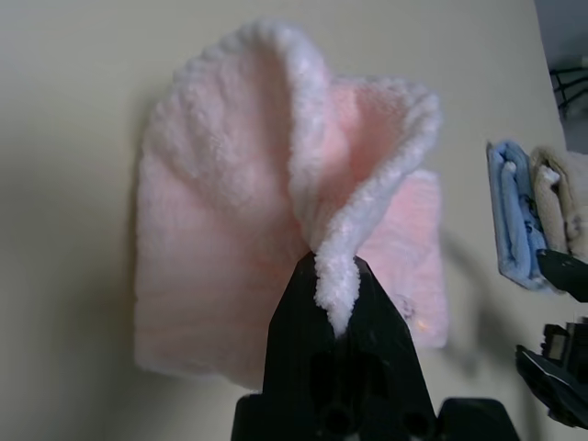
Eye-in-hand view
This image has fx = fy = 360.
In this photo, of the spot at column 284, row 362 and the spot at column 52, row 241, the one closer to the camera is the spot at column 284, row 362.
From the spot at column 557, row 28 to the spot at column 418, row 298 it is 219.7 centimetres.
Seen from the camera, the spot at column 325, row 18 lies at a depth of 29.3 centimetres.
